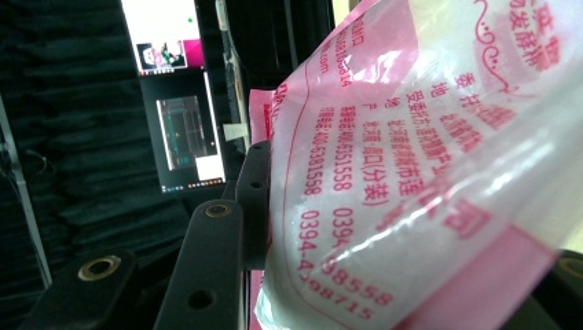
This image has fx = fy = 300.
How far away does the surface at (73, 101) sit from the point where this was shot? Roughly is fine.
Roughly 233 centimetres.
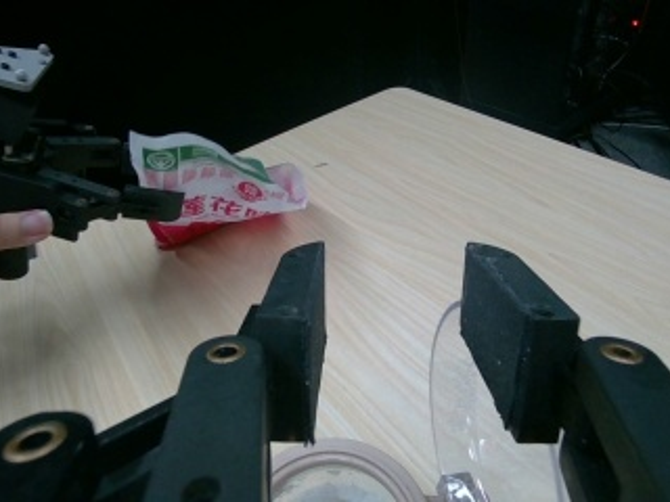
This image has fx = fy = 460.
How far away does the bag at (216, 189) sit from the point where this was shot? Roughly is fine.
Roughly 36 centimetres.
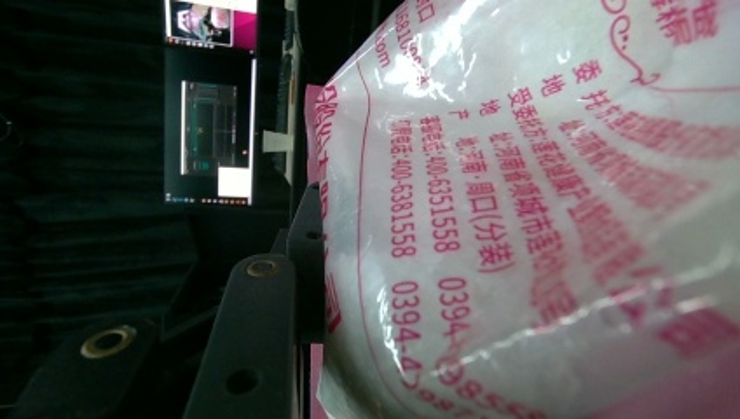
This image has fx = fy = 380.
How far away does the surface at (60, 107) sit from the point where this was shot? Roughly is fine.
Roughly 222 centimetres.
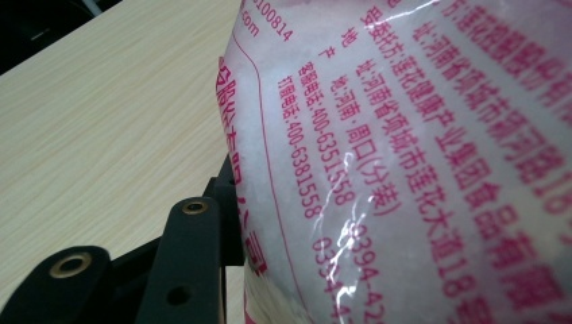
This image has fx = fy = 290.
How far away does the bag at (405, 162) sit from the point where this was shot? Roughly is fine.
Roughly 6 centimetres.
